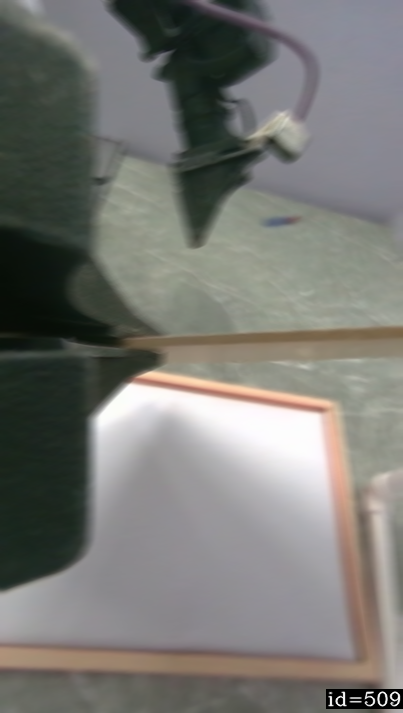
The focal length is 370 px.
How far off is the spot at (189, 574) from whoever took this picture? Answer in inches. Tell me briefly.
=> Its depth is about 16.2 inches.
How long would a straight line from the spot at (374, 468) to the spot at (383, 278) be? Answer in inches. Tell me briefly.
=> It comes to 18.0 inches.
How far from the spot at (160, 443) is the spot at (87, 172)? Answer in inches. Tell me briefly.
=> Looks like 18.6 inches.
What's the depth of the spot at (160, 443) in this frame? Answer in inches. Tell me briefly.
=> Approximately 19.1 inches.
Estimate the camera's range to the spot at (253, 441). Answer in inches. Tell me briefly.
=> Maybe 20.4 inches.
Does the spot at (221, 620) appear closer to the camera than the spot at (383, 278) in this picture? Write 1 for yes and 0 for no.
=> 1
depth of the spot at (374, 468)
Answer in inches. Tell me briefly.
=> Close to 21.2 inches.
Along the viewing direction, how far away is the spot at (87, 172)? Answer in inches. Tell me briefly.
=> Depth: 1.3 inches.
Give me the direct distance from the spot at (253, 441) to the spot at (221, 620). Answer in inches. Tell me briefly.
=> My estimate is 8.5 inches.
